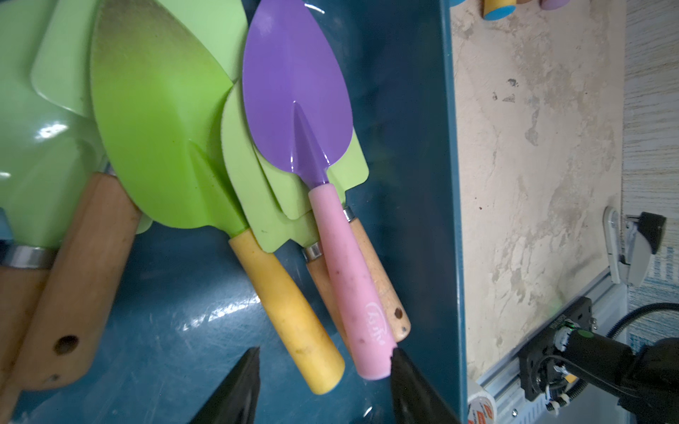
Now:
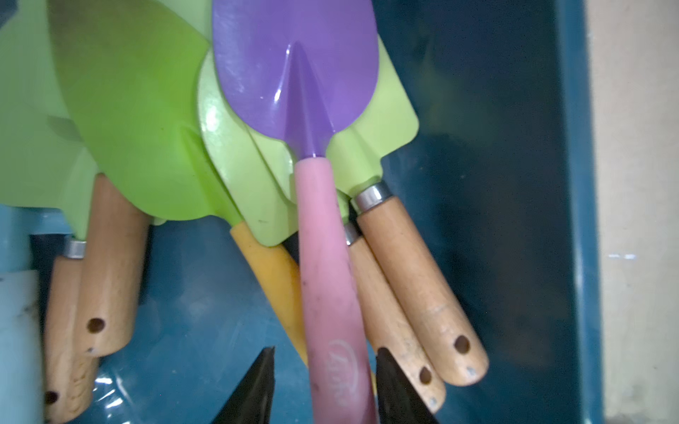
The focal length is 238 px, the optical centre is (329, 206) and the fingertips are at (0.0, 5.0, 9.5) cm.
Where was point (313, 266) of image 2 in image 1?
[343, 257]
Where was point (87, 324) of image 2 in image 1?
[55, 344]
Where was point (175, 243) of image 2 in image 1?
[152, 255]
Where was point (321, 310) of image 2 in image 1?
[355, 286]
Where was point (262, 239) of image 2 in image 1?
[264, 246]
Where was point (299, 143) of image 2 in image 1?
[309, 173]
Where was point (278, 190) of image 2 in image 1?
[277, 207]
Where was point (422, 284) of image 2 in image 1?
[377, 275]
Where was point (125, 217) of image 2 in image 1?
[126, 220]
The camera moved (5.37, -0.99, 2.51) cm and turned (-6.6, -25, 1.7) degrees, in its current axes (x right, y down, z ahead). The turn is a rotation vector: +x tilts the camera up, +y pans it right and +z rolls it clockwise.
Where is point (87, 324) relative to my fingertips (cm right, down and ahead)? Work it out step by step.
In image 1: (55, 344)
Lens distortion: small
With the camera's turn undone = (55, 344) rotated by (6.6, 25, -1.7) degrees = (232, 282)
Shift in x = 232 - 87 = 145 px
Pixels from centre = 232 - 329 = -97 px
Depth = (focal length * move right - pixels from centre * move ahead) / shift = (238 * 5.37 - (-97) * 2.51) / 145 = (1278.06 - (-243.47)) / 145 = 1521.53 / 145 = 10.5 cm
Right of the camera ~ -10.7 cm
Down from the camera ~ 4.9 cm
Offset = (right, down, depth) - fingertips = (-10.7, 4.9, 10.5) - (0.0, 5.0, 9.5) = (-10.7, -0.1, 1.0) cm
Between the fingers? no
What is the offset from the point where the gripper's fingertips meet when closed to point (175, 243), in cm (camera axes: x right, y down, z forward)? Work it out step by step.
In image 1: (152, 255)
Lens distortion: small
With the camera's turn undone = (152, 255) rotated by (6.6, 25, -1.7) degrees = (282, 223)
Shift in x = 282 - 175 = 107 px
Pixels from centre = 282 - 329 = -47 px
Depth = (focal length * move right - pixels from centre * move ahead) / shift = (238 * 5.37 - (-47) * 2.51) / 107 = (1278.06 - (-117.97)) / 107 = 1396.03 / 107 = 13.0 cm
Right of the camera ~ -8.3 cm
Down from the camera ~ 1.9 cm
Offset = (right, down, depth) - fingertips = (-8.3, 1.9, 13.0) - (0.0, 5.0, 9.5) = (-8.3, -3.1, 3.5) cm
Between the fingers? no
